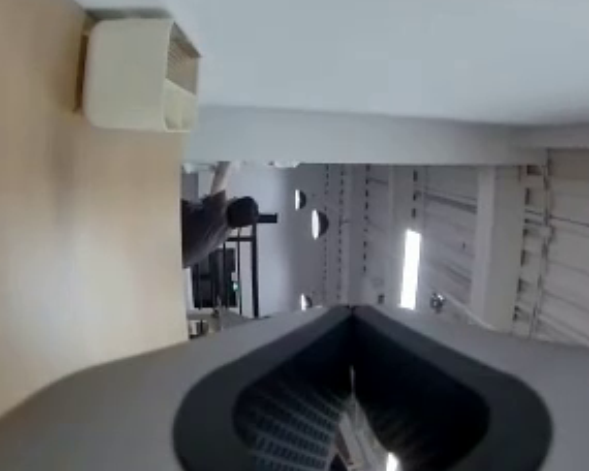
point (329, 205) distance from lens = 5.48 m
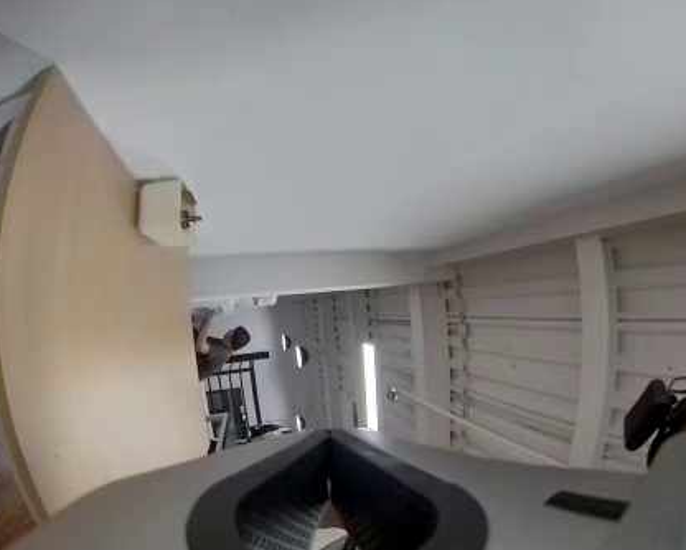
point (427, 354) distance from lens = 2.17 m
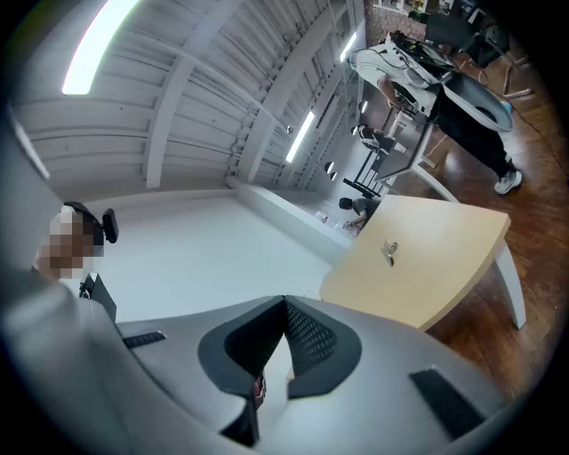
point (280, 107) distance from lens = 1.73 m
